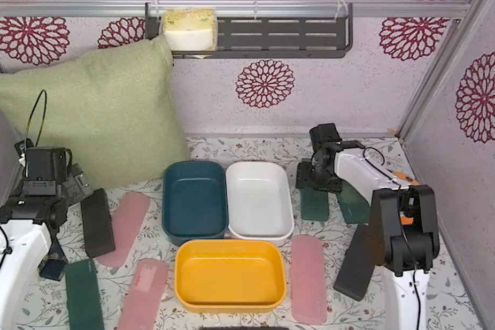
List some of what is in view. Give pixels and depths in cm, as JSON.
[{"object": "yellow white sponge", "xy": [190, 29], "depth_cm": 91.7}, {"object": "yellow storage box", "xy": [212, 276], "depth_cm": 94.7}, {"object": "pink pencil case", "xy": [136, 320], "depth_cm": 87.6}, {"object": "pink pencil case", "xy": [308, 299], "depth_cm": 90.8}]
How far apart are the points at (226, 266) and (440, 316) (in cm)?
48.5
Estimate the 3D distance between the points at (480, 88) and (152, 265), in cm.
89.4
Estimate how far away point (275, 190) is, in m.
1.106
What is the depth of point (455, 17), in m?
0.969
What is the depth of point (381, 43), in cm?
105.7
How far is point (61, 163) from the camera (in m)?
0.654
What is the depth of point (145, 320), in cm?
87.5
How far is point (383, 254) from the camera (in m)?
0.632
